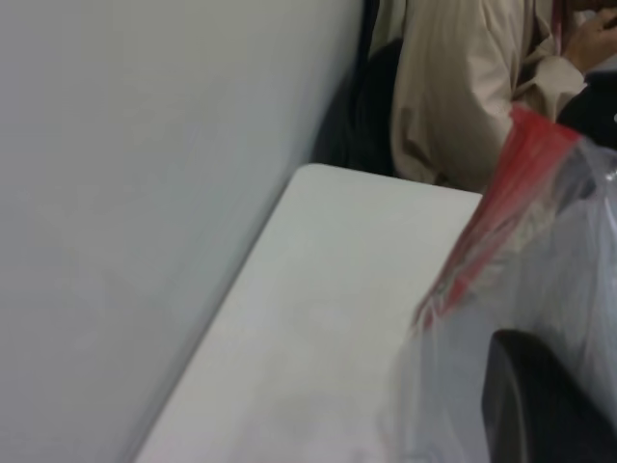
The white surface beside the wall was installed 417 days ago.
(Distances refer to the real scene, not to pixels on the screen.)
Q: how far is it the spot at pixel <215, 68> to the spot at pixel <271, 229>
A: 240 millimetres.
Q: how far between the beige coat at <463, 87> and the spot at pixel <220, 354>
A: 535 millimetres.
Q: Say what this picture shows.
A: A tilted view of a white surface beside a pale wall, with clear and red plastic in the foreground and a person in a beige coat beyond.
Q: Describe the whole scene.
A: A plain white surface runs alongside a pale grey wall. A person in a beige coat is partly visible at the top right, next to something black. In the right foreground is a clear plastic item with a red edge, with a dark object at the bottom.
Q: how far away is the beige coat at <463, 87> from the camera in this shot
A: 843 millimetres.
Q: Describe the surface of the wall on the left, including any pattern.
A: It is plain and smooth-looking, with no visible pattern.
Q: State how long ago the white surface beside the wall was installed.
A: 417 days ago
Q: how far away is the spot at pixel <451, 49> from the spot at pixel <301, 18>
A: 288 millimetres.
